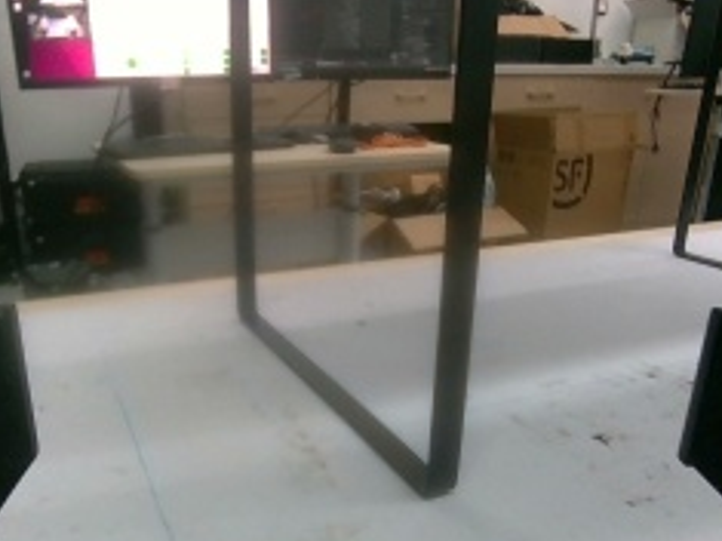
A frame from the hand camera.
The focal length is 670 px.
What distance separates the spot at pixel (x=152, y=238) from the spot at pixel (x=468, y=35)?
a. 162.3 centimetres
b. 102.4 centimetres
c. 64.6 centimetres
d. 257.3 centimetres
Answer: a.
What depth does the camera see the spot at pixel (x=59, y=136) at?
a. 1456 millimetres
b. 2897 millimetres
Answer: b.
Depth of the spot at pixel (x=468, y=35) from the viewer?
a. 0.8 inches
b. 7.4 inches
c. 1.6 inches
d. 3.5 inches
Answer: b.
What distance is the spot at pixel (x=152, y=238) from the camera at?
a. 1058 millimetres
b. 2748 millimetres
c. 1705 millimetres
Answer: c.
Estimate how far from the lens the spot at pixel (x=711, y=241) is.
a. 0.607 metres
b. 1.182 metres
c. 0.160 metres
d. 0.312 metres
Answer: a.
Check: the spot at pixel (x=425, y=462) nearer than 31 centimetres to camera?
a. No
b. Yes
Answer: b.
